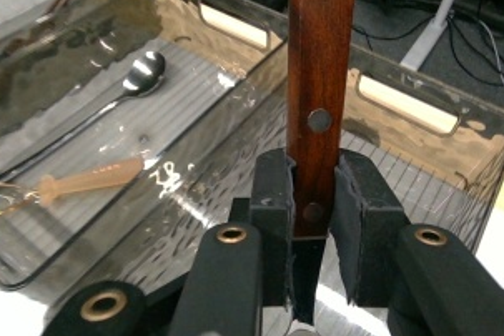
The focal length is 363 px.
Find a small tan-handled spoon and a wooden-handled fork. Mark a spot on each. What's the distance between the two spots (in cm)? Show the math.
Small tan-handled spoon: pixel (54, 186), depth ≈ 27.2 cm
Wooden-handled fork: pixel (320, 77), depth ≈ 8.2 cm
Gap in the image plane ≈ 18.2 cm
Depth gap = 27.2 − 8.2 = 19.0 cm
Total distance = √(gap in the image plane² + depth gap²) = √(18.2² + 19.0²) = 26.3 cm
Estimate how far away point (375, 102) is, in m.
0.30
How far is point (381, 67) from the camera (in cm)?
27.6
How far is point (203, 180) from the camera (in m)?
0.23
